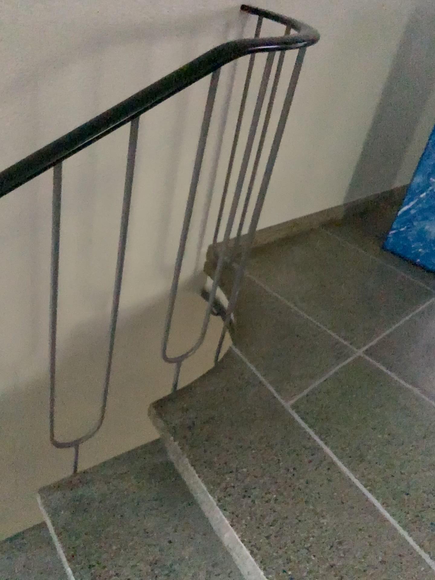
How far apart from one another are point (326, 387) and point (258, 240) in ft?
2.82

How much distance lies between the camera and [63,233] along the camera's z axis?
1430 mm

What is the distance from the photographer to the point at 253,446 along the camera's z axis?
127cm

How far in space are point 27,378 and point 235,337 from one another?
717mm

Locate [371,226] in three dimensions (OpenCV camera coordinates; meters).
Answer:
(0.84, -0.31, 2.63)

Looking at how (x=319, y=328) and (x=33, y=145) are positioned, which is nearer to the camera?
(x=33, y=145)

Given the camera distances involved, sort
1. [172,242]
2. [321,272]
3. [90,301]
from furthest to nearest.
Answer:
1. [321,272]
2. [172,242]
3. [90,301]

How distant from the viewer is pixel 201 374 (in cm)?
152

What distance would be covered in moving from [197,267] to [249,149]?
73cm

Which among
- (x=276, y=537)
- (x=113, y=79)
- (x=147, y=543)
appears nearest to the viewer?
(x=276, y=537)

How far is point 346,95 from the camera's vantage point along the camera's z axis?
2115 millimetres

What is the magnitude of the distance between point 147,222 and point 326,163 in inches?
39.8

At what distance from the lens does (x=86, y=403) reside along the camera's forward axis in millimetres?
1945

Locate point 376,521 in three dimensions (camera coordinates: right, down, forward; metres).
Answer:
(0.38, 0.56, 1.16)

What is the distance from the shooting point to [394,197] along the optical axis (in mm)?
2959

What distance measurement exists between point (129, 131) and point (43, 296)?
766mm

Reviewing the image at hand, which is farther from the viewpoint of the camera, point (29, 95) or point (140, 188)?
point (140, 188)

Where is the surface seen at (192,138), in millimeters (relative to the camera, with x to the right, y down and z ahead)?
(-79, -476, 1589)

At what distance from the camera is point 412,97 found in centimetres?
256

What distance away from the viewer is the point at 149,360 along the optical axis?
2080 mm

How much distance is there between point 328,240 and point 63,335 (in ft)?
4.45

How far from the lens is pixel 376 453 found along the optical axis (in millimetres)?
1328

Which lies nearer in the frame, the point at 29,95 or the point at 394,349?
the point at 29,95
